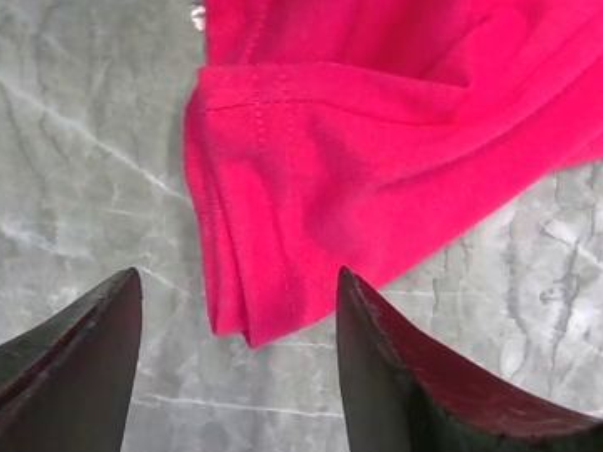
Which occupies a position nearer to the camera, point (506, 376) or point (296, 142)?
point (296, 142)

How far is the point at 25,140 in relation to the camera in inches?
7.13

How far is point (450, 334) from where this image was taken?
0.691ft

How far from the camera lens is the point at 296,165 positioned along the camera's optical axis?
0.182 m

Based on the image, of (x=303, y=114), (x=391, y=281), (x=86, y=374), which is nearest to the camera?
(x=86, y=374)

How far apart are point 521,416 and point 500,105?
127mm

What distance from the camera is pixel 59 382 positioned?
0.294 feet

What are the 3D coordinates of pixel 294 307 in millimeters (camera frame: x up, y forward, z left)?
(-24, 192, 2)

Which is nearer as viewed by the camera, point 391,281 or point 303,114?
point 303,114

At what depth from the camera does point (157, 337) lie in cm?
19.9

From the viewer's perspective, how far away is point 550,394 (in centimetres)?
22.0

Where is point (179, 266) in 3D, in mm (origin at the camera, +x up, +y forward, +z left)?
(-12, 195, 37)

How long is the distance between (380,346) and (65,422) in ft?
0.155

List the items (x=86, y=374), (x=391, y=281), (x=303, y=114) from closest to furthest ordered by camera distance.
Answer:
(x=86, y=374)
(x=303, y=114)
(x=391, y=281)

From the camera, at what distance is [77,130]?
0.182m

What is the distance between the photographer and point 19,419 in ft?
0.247

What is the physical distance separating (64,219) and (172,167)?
1.39 inches

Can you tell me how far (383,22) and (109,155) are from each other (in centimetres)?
8.6

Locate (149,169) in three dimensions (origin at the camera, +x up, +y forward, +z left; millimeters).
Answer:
(16, 187, 44)

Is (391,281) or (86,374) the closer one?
(86,374)

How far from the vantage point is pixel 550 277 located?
0.211 m

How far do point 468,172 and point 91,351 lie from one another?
0.408ft

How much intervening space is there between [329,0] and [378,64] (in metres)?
0.022
